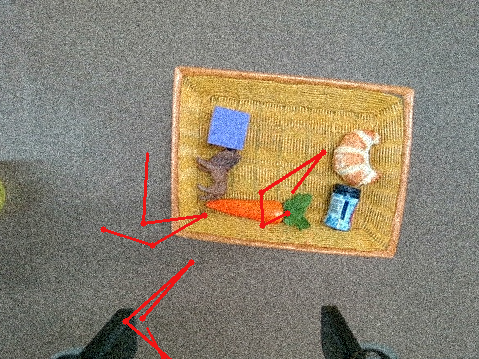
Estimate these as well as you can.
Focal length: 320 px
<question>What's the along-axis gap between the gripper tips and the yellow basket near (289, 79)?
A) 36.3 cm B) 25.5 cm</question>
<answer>A</answer>
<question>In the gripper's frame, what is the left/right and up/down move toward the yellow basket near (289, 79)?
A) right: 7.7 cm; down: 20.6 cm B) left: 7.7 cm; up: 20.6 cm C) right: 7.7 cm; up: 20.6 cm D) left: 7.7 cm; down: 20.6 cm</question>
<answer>C</answer>
